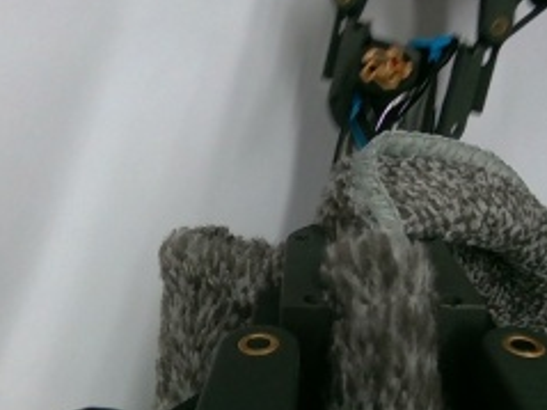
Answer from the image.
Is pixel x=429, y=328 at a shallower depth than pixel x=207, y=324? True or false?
true

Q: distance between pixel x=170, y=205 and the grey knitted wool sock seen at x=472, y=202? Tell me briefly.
My estimate is 147 millimetres.

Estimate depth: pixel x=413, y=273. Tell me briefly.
Maybe 71 millimetres.

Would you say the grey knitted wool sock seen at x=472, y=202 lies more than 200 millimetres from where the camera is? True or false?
false

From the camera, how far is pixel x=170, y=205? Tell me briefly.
214 millimetres from the camera.

